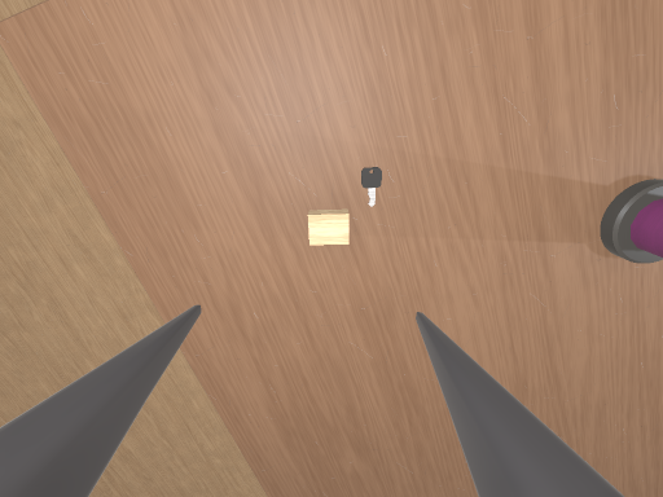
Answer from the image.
> What depth would a depth sensor at the camera report for the key located at (372,181), in mm? Roughly is fine. Number only.
334
> What depth would a depth sensor at the camera report for the block located at (328,227), in mm? Roughly is fine. Number only.
333
> What depth would a depth sensor at the camera report for pixel (399,246), in mm? Roughly is fine. Number only.
362
> What depth would a depth sensor at the camera report for pixel (503,242), in mm? Roughly is fine. Number only.
359
> What depth would a depth sensor at the camera report for pixel (194,469), in mm? Roughly is fine. Number only.
1552
> What depth would a depth sensor at the camera report for pixel (605,390), in mm? Roughly is fine. Number only.
430
